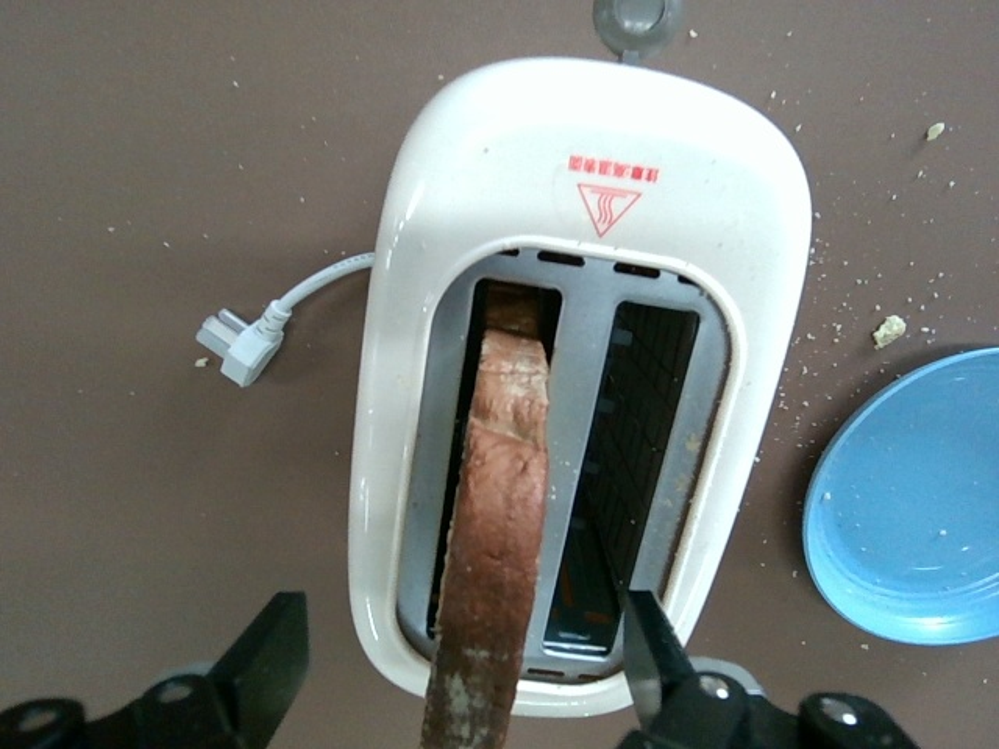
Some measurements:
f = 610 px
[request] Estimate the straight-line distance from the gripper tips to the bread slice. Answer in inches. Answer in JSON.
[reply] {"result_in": 2.2}
